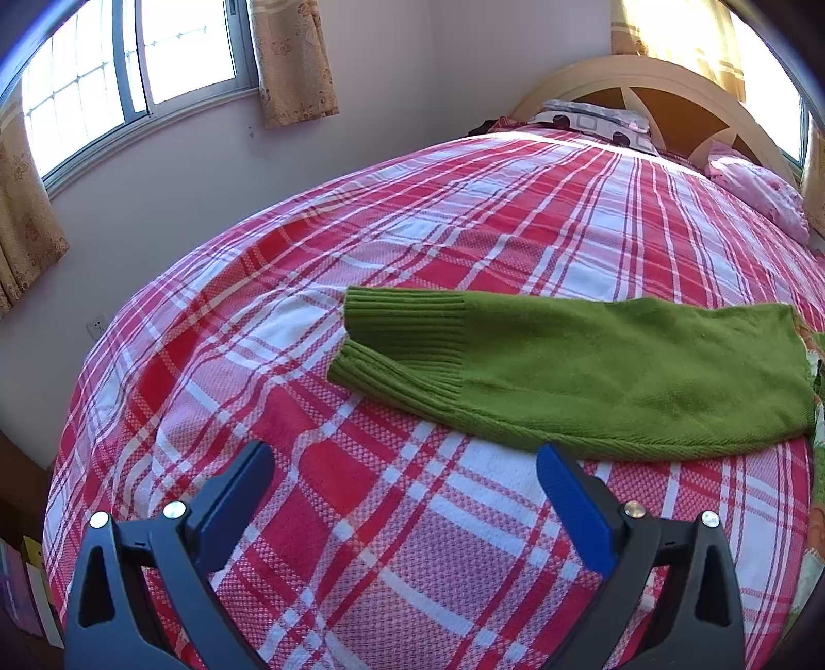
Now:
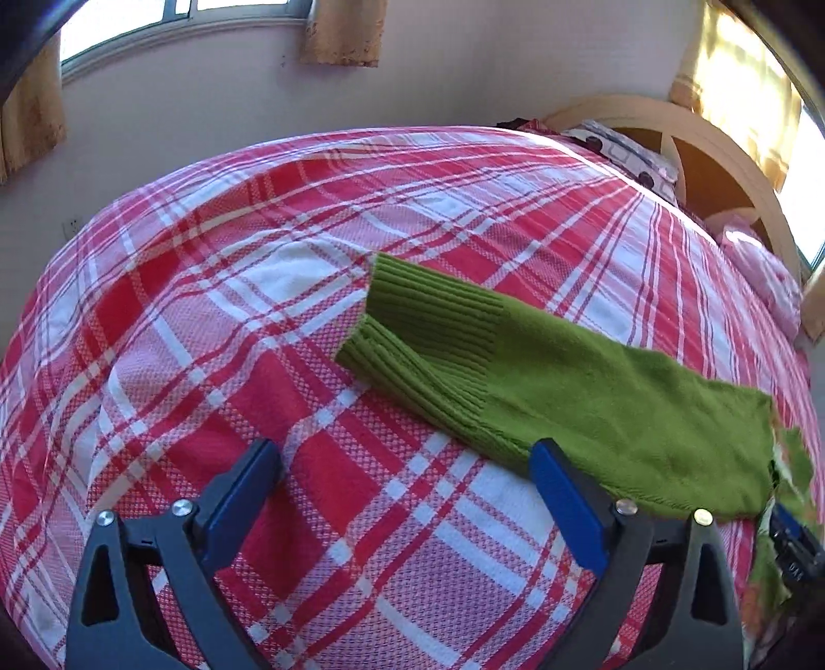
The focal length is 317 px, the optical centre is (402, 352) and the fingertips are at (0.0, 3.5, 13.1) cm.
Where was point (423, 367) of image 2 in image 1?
[400, 370]
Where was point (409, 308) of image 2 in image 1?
[381, 325]
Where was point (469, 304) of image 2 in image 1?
[434, 307]
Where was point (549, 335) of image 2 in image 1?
[519, 314]
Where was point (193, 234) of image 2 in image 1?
[204, 311]
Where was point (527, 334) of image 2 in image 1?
[495, 318]
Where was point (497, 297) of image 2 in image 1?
[462, 294]
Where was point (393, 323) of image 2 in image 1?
[369, 340]
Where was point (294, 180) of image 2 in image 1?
[280, 245]
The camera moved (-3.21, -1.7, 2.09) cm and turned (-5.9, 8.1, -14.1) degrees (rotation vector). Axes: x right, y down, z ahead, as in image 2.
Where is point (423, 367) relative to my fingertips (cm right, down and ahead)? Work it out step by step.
Same point in image 1: (400, 370)
Lens distortion: small
Corrected for the turn = (400, 370) rotated by (5.9, -8.1, 14.1) degrees = (355, 331)
Shift in x = 355 − 423 = -68 px
Pixels from centre = 355 − 402 = -47 px
Depth = (focal length × move right − pixels from centre × move ahead) ÷ shift = (317 × (-3.21) − (-47) × 2.09) ÷ (-68) = (-1017.57 − (-98.23)) ÷ (-68) = -919.34 ÷ (-68) = 13.5 cm
Right of the camera = (x − centre x) × depth ÷ focal length = (423 − 402) × 13.5 ÷ 317 = 0.9 cm
Down from the camera = (y − centre y) × depth ÷ focal length = (367 − 352) × 13.5 ÷ 317 = 0.6 cm
From the fingertips = (right, down, depth) − fingertips = (0.9, 0.6, 13.5) − (0.0, 3.5, 13.1) = (0.9, -2.9, 0.4) cm
Would the fingertips close on that exact spot? no
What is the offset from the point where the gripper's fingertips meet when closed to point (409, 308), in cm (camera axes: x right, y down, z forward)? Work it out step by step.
Same point in image 1: (381, 325)
Lens distortion: small
Corrected for the turn = (381, 325) rotated by (5.9, -8.1, 14.1) degrees = (347, 281)
Shift in x = 347 − 409 = -62 px
Pixels from centre = 347 − 402 = -55 px
Depth = (focal length × move right − pixels from centre × move ahead) ÷ shift = (317 × (-3.21) − (-55) × 2.09) ÷ (-62) = (-1017.57 − (-114.95)) ÷ (-62) = -902.62 ÷ (-62) = 14.6 cm
Right of the camera = (x − centre x) × depth ÷ focal length = (409 − 402) × 14.6 ÷ 317 = 0.3 cm
Down from the camera = (y − centre y) × depth ÷ focal length = (308 − 352) × 14.6 ÷ 317 = -2.0 cm
From the fingertips = (right, down, depth) − fingertips = (0.3, -2.0, 14.6) − (0.0, 3.5, 13.1) = (0.3, -5.5, 1.5) cm
Would the fingertips close on that exact spot? no
